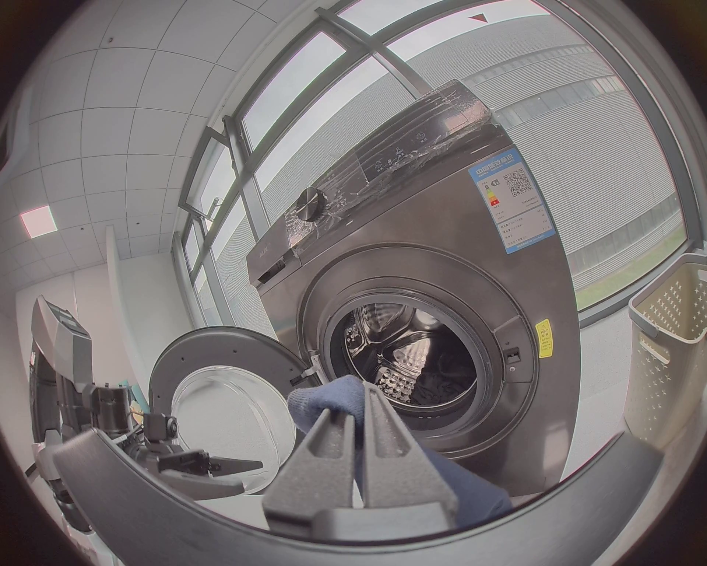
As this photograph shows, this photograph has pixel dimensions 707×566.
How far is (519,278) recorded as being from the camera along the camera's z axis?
18.2 centimetres

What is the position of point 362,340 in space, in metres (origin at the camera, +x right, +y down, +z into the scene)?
(0.030, 0.220, 0.708)

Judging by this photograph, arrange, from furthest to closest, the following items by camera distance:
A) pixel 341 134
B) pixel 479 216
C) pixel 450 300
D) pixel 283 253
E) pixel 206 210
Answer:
pixel 206 210 → pixel 341 134 → pixel 283 253 → pixel 450 300 → pixel 479 216

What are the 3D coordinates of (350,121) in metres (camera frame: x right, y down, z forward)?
(-0.024, -1.029, 1.002)

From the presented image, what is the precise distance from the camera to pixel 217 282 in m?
2.301

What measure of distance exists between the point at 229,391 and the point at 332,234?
37.7 centimetres

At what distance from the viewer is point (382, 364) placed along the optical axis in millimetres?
667

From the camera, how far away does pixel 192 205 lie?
7.329 feet

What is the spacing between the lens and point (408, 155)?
8.19 inches

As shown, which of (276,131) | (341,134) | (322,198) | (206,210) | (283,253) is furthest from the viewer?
(206,210)

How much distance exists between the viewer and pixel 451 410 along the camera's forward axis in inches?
12.53

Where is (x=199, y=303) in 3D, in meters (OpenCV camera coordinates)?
(-2.812, 0.387, 2.892)

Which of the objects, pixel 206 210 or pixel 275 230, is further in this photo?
pixel 206 210

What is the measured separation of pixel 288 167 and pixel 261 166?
41.6cm

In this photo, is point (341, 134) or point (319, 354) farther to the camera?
point (341, 134)

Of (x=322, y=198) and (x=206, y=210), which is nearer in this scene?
(x=322, y=198)

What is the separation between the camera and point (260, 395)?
1.123ft

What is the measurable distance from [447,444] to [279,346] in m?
0.407

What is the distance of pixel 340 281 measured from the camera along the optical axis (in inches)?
13.05

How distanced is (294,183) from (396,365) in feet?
4.577

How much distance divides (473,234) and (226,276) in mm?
2658

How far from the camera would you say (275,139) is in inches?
51.40

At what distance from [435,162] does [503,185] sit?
85 millimetres
